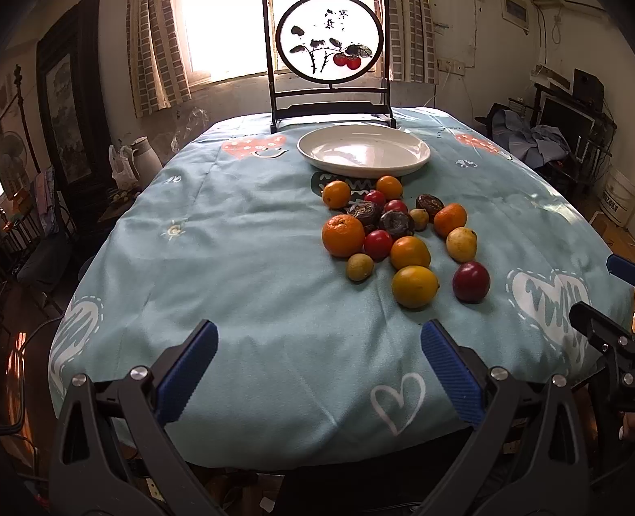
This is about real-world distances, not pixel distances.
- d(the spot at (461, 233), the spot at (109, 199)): 154.1 cm.
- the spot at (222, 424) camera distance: 14.0 cm.
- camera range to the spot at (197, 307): 22.6 cm.
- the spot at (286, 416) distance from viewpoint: 14.6 cm.
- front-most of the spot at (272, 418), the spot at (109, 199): The spot at (272, 418).
